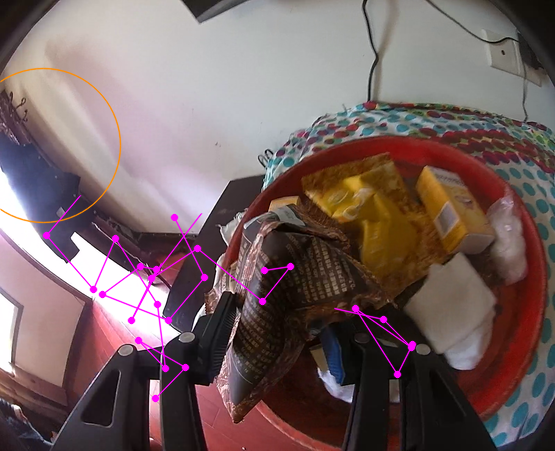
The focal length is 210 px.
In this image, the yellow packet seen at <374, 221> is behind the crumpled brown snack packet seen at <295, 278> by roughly 61mm.
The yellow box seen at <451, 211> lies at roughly 127mm from the camera.
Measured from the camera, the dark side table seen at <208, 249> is 533mm away.
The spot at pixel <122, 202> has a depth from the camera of 1271mm.
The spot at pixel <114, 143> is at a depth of 714mm.
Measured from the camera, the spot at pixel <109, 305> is 1509mm away.
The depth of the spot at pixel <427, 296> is 108mm.
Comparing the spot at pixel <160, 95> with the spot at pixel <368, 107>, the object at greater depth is the spot at pixel <160, 95>.
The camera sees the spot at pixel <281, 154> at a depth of 461mm.
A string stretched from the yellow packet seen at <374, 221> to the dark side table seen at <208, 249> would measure 457mm.
